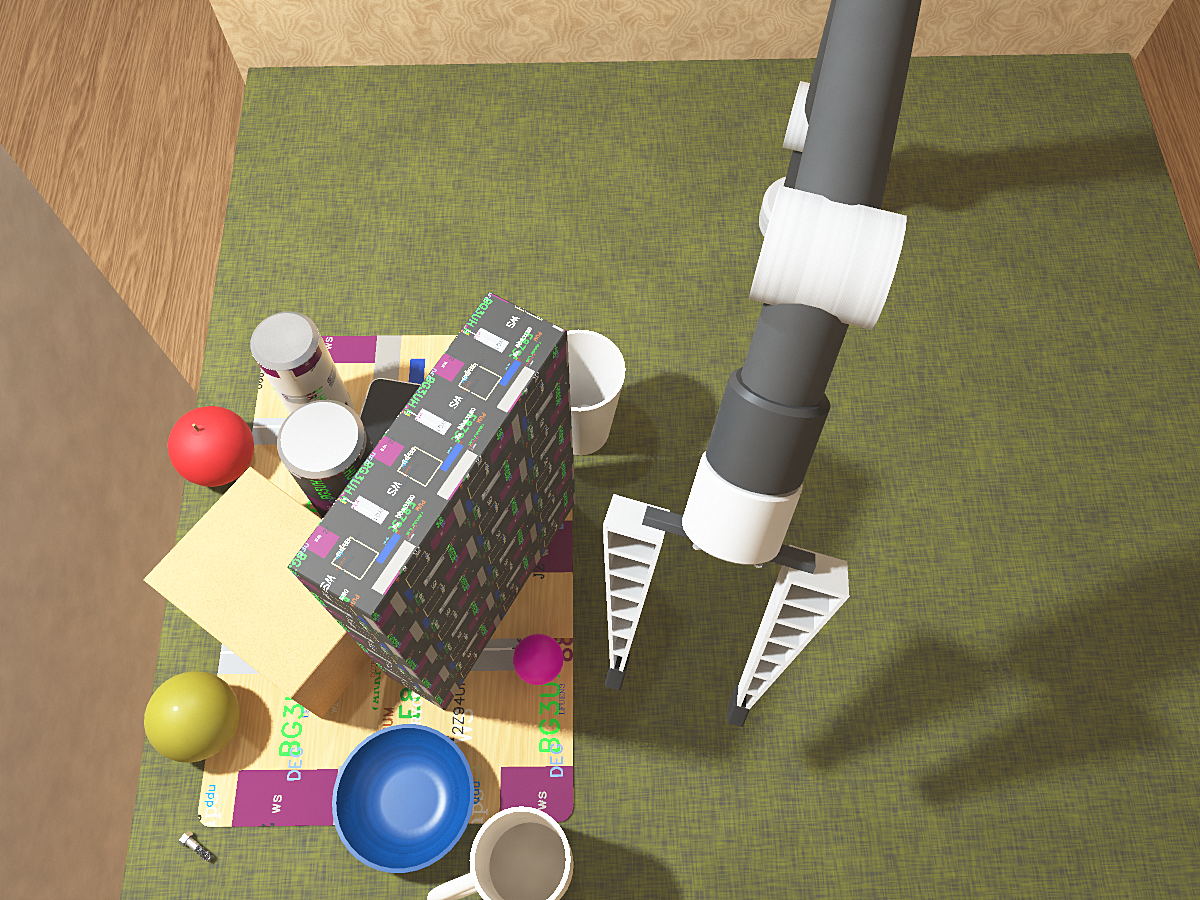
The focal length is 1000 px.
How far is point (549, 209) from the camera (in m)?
0.996
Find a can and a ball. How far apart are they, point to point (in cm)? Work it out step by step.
Can: at (297, 361), depth ≈ 77.0 cm
Ball: at (538, 659), depth ≈ 77.0 cm
Difference across the image ≈ 29.5 cm
Depth difference = 77.0 - 77.0 = 0.0 cm
Distance = √(difference across the image² + depth difference²) = √(29.5² + 0.0²) = 29.5 cm
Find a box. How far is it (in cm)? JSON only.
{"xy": [452, 504], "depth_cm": 56.3}
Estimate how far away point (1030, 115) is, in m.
1.049
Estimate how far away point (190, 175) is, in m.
2.177
